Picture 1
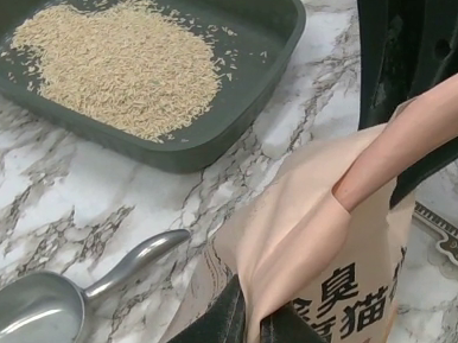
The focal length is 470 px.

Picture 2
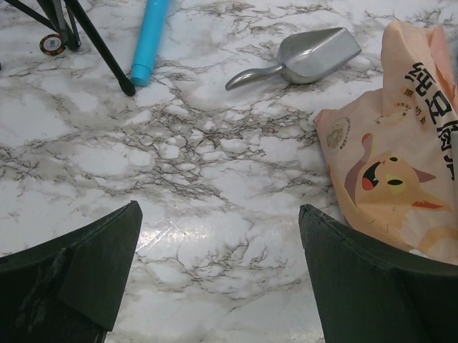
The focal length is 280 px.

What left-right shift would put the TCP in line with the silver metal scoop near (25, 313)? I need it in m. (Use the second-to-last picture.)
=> 0.204 to the left
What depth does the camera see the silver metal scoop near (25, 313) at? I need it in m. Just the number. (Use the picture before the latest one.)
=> 0.385
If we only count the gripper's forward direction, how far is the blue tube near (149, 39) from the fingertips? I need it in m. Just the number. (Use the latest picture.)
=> 0.347
